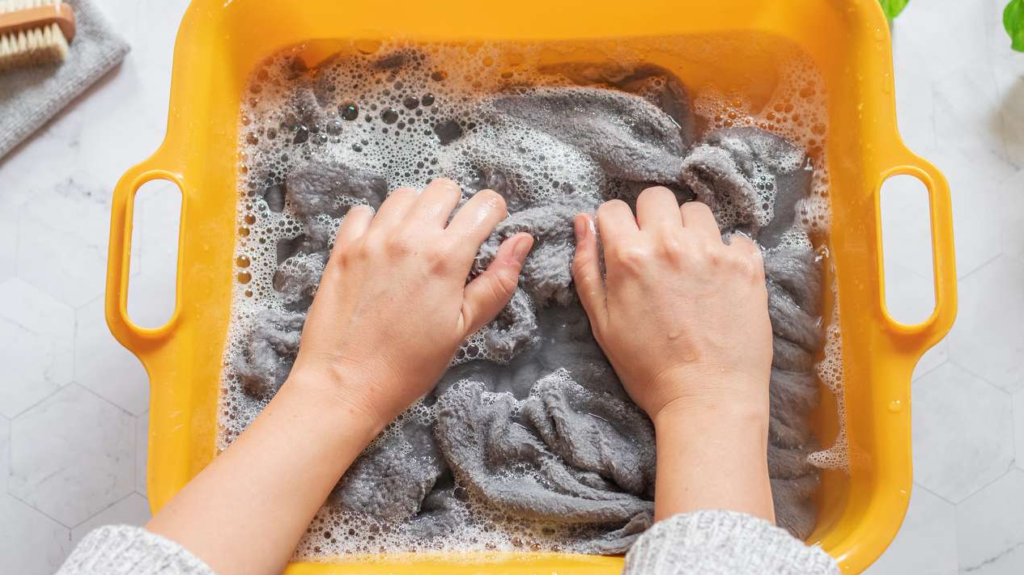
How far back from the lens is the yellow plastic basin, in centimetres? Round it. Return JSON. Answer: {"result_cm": 72}
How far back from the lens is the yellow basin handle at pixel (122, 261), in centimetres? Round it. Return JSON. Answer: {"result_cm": 64}
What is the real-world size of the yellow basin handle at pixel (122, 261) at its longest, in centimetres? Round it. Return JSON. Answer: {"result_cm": 10}
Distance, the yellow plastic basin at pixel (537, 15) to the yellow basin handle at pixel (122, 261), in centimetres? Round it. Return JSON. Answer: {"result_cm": 27}
